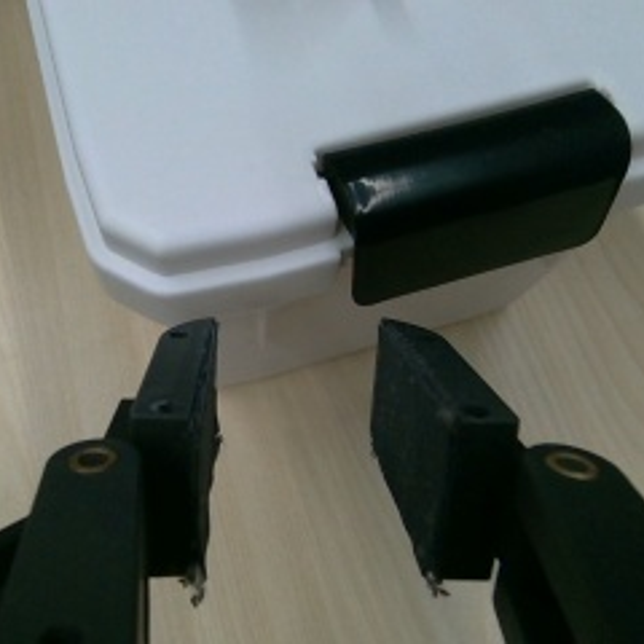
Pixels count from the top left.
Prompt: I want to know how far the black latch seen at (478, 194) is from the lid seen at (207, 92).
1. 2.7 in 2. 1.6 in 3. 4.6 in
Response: 1.

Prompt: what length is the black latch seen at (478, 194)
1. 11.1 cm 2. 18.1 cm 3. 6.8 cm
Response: 3.

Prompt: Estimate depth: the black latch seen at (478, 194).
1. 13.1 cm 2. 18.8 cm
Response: 1.

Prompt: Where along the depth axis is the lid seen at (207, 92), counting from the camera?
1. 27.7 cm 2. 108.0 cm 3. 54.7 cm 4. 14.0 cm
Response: 4.

